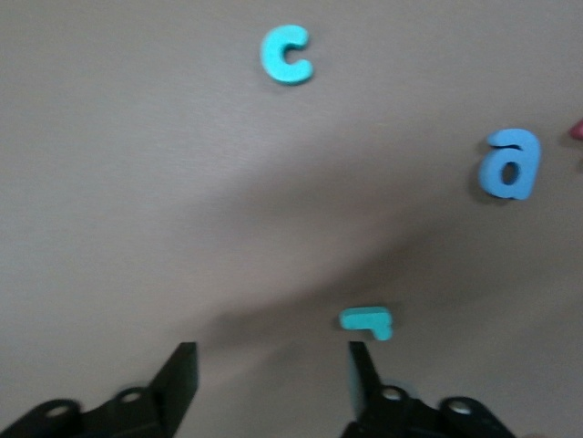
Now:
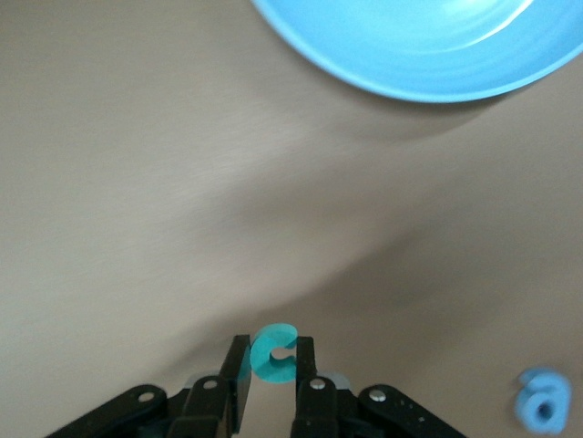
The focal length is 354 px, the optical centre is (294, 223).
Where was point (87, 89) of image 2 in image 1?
out of view
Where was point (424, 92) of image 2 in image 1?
out of view
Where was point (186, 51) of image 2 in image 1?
out of view
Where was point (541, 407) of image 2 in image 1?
[507, 174]
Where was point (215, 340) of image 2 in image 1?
[139, 76]
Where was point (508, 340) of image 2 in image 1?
[476, 92]
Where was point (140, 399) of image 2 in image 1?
on the gripper
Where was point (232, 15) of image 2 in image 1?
out of view
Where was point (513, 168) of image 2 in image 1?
out of view
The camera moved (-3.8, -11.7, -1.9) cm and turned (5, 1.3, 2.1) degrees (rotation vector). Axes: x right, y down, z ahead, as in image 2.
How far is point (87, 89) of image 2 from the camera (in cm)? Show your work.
In image 1: out of view, so can't triangulate
Depth by eye ≈ 17.8 cm
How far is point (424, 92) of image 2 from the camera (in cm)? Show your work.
In image 1: out of view, so can't triangulate
Depth by eye ≈ 16.2 cm
